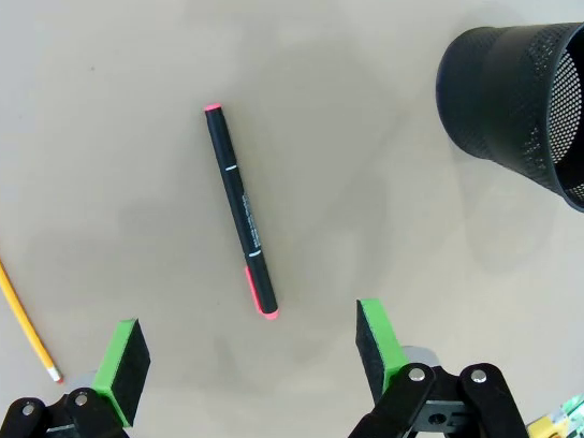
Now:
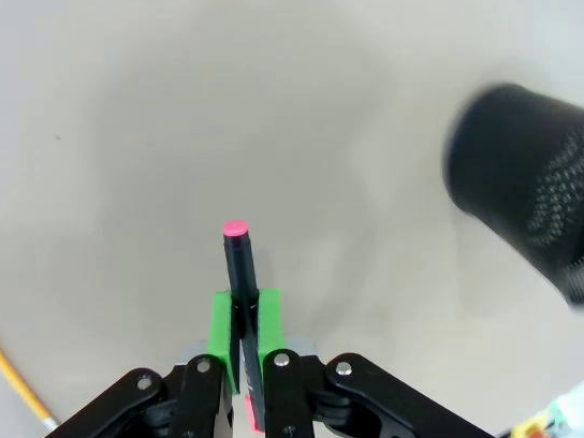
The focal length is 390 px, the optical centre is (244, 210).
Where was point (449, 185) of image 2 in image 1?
[445, 124]
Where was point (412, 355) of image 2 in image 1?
[422, 311]
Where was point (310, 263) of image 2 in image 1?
[314, 193]
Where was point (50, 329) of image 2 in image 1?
[64, 261]
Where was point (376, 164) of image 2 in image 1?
[371, 97]
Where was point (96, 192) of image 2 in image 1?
[118, 117]
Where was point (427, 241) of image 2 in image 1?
[428, 179]
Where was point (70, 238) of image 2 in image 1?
[91, 163]
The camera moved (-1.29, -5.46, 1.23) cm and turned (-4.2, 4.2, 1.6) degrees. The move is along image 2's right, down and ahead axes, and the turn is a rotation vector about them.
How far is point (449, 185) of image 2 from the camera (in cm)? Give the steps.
Same point in image 1: (445, 124)
Lens distortion: too large to triangulate
Depth ≈ 19.2 cm
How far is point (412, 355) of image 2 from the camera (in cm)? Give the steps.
Same point in image 1: (422, 311)
Lens distortion: too large to triangulate
Depth ≈ 24.8 cm
